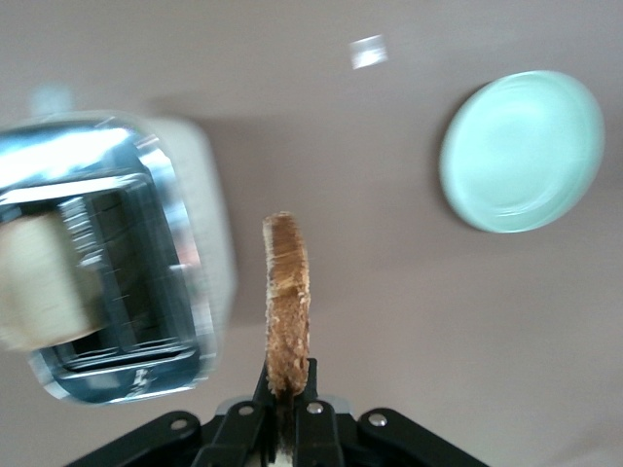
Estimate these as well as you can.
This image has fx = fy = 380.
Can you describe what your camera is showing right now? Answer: My black gripper is holding a browned slice of bread over a pale surface, with a shiny toaster on the left and a light green plate on the upper right.
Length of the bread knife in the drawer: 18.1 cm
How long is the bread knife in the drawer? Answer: 18.1 cm
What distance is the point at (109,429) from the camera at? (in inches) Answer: around 22.4 inches
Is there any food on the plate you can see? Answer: No, the plate is empty.
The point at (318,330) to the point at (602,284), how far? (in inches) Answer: around 17.1 inches
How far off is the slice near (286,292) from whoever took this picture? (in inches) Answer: around 5.3 inches
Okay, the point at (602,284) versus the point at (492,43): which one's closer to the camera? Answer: the point at (492,43)
